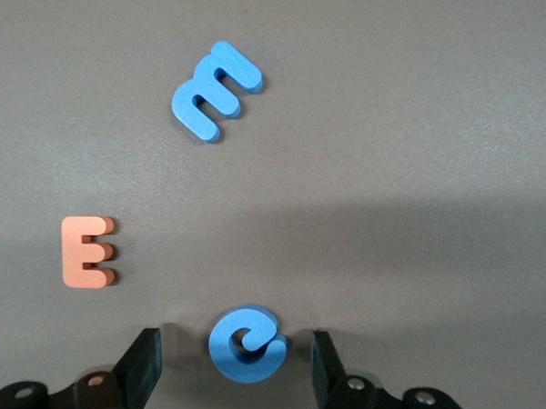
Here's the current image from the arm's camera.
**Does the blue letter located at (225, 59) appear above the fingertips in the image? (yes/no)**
yes

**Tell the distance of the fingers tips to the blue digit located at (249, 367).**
17 mm

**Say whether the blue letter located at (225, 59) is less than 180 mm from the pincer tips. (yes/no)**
yes

